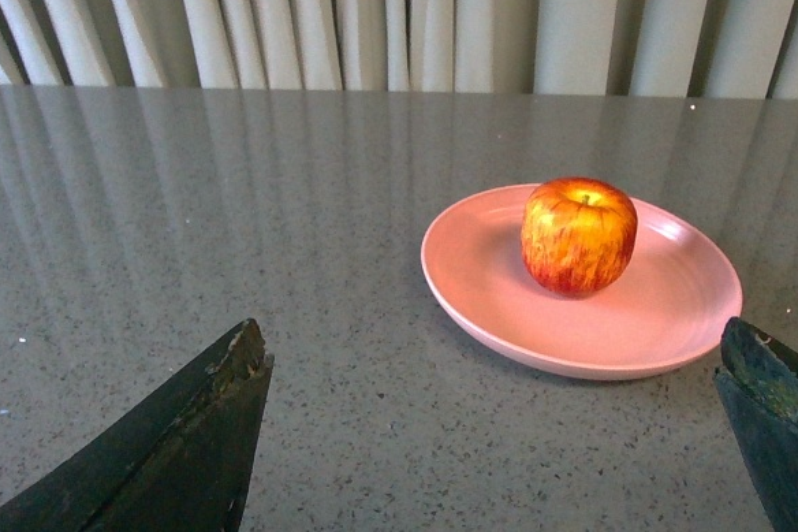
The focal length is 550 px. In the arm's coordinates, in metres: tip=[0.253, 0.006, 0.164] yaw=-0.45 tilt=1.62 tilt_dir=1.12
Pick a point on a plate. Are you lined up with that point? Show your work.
Plate: pixel (640, 334)
Going straight down, the gripper lands: below the image
Offset right in the image ≈ 0.115 m
Offset up in the image ≈ 0.167 m
Image right, in the arm's axes = (cos(yaw), sin(yaw)) = (cos(-0.45), sin(-0.45)) = (0.900, -0.435)
Image up, in the arm's axes = (-sin(yaw), cos(yaw)) = (0.435, 0.900)
Move = offset right * image right + offset up * image up = 0.115 * (0.900, -0.435) + 0.167 * (0.435, 0.900) = (0.176, 0.100) m
Goal = tip + move = (0.253, 0.006) + (0.176, 0.100) = (0.429, 0.106) m
Distance to move = sqrt(0.176^2 + 0.100^2) = 0.202 m
Lined up (within 0.02 m)? 0.202 >= 0.02, so no
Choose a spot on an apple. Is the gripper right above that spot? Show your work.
Apple: pixel (578, 234)
Going straight down, the gripper lands: below the image
Offset right in the image ≈ 0.076 m
Offset up in the image ≈ 0.188 m
Image right, in the arm's axes = (cos(yaw), sin(yaw)) = (cos(-0.45), sin(-0.45)) = (0.900, -0.435)
Image up, in the arm's axes = (-sin(yaw), cos(yaw)) = (0.435, 0.900)
Move = offset right * image right + offset up * image up = 0.076 * (0.900, -0.435) + 0.188 * (0.435, 0.900) = (0.150, 0.136) m
Goal = tip + move = (0.253, 0.006) + (0.150, 0.136) = (0.403, 0.142) m
Distance to move = sqrt(0.150^2 + 0.136^2) = 0.202 m
Lined up (within 0.02 m)? 0.202 >= 0.02, so no
